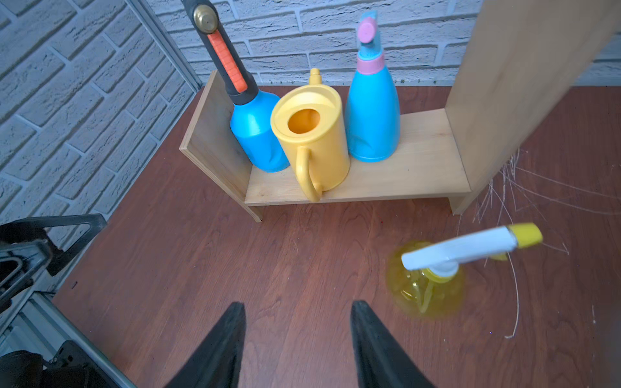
Query: Checking: how far is the yellow watering can seen at (x=307, y=113) from my camera right now (cm)?
Result: The image puts the yellow watering can seen at (x=307, y=113) at a depth of 28.8 centimetres.
Query: depth of the blue pump sprayer seen at (x=372, y=111)
[cm]
Result: The depth of the blue pump sprayer seen at (x=372, y=111) is 28.2 centimetres.
Query: Determine whether the yellow watering can seen at (x=307, y=113) is narrower than 5 centimetres. Write 1 for yes and 0 for no.
Result: 0
Query: How long is the yellow watering can seen at (x=307, y=113) in actual size (cm)?
Result: Taking its longest dimension, the yellow watering can seen at (x=307, y=113) measures about 14.3 centimetres.
